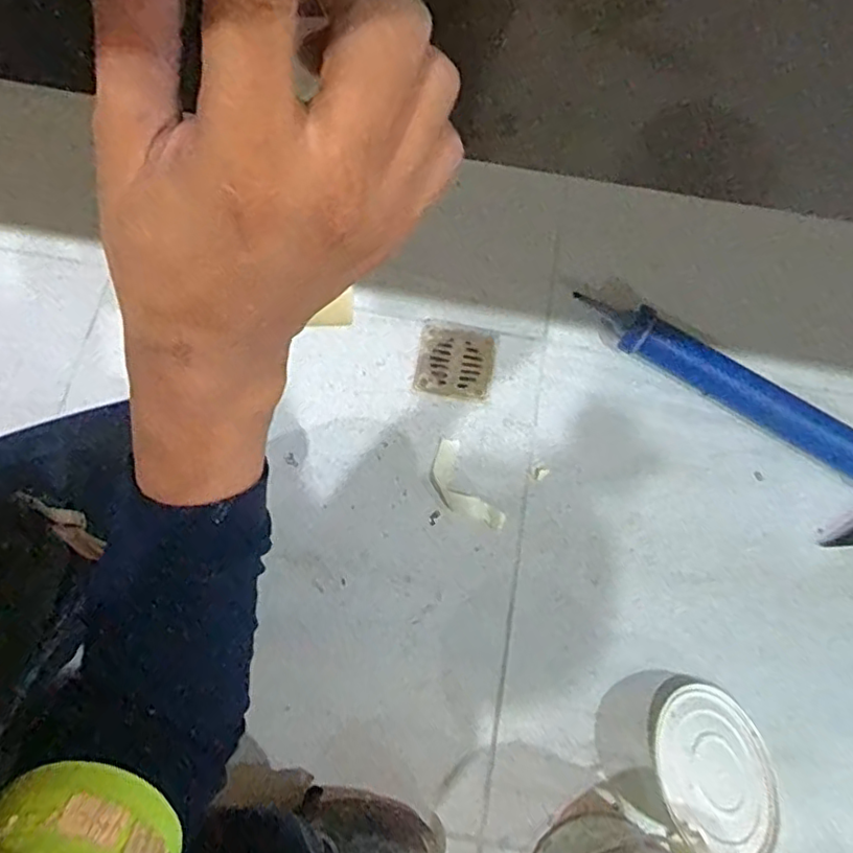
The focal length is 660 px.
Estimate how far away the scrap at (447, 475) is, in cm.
81.7
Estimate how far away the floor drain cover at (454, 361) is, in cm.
87.9
